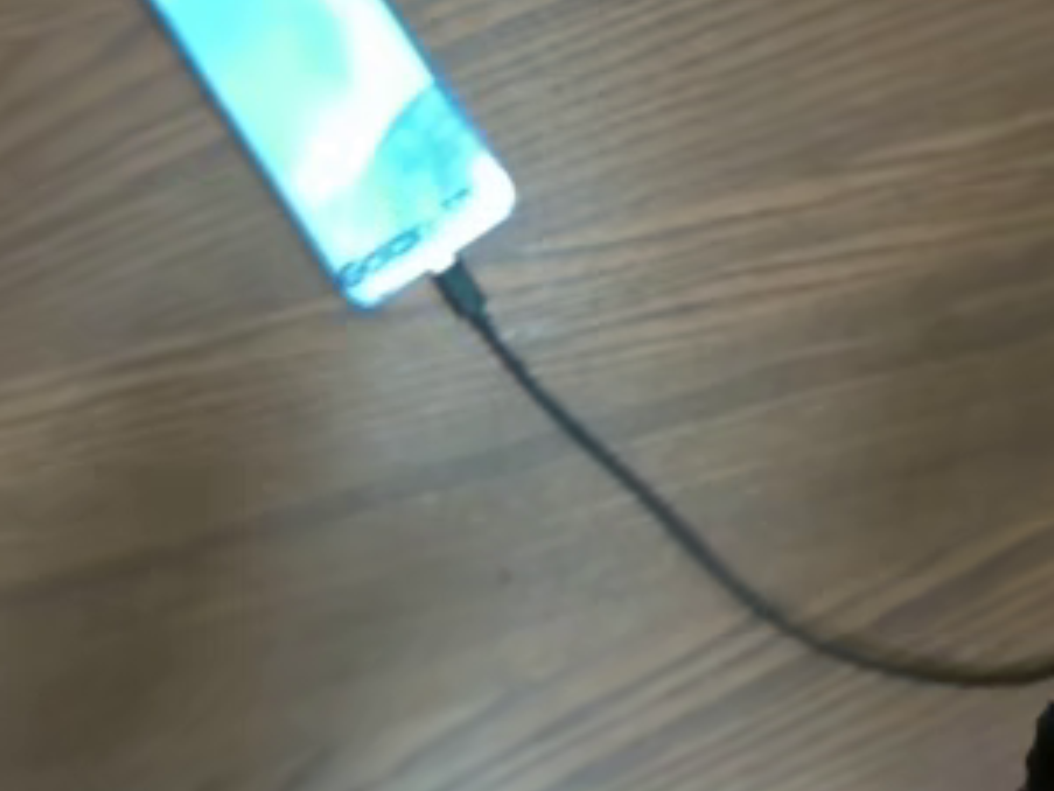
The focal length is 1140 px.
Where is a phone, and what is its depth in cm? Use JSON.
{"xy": [341, 110], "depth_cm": 42.6}
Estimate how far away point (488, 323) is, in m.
0.439
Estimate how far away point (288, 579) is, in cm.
43.1
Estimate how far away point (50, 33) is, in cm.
41.9
